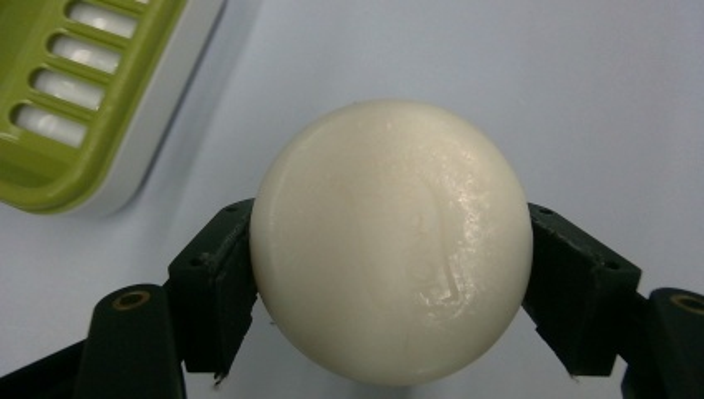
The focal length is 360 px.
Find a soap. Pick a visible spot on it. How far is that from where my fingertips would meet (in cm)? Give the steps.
Where the fingertips would meet: at (382, 223), depth: about 11.4 cm
Soap: at (392, 236), depth: about 7.1 cm
Ahead = object depth - fingertip depth = 7.1 - 11.4 = -4.3 cm
Right of the fingertips: about -0.2 cm
Down from the fingertips: about 0.0 cm
Straight-line distance = sqrt(ahead^2 + right^2 + down^2) = sqrt((-4.3)^2 + (-0.2)^2 + 0.0^2) = 4.3 cm
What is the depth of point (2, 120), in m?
0.153
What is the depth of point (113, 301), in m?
0.064
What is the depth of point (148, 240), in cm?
15.0
